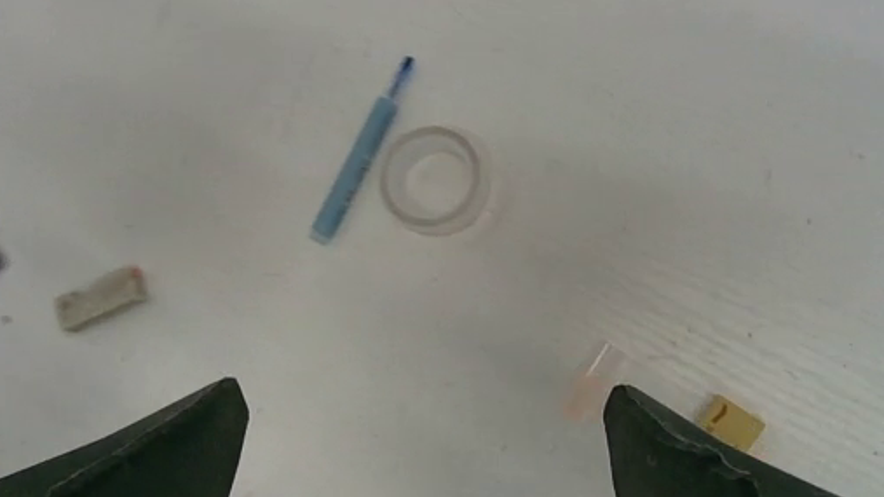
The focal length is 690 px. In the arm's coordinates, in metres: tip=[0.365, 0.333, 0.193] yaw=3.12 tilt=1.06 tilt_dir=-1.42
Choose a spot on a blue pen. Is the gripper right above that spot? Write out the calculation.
Blue pen: pixel (353, 171)
Spot straight below the gripper: (550, 415)
Offset right in the picture ≈ -0.098 m
Offset up in the picture ≈ 0.124 m
Picture right, in the arm's axes = (cos(yaw), sin(yaw)) = (cos(3.12), sin(3.12)) = (-1.000, 0.022)
Picture up, in the arm's axes = (-sin(yaw), cos(yaw)) = (-0.022, -1.000)
Move = offset right × picture right + offset up × picture up = -0.098 × (-1.000, 0.022) + 0.124 × (-0.022, -1.000) = (0.095, -0.126) m
Target = tip + move = (0.365, 0.333) + (0.095, -0.126) = (0.460, 0.207) m
Distance to move = √(0.095² + (-0.126)²) = 0.158 m
Lined up (within 0.02 m)? 0.158 ≥ 0.02, so no
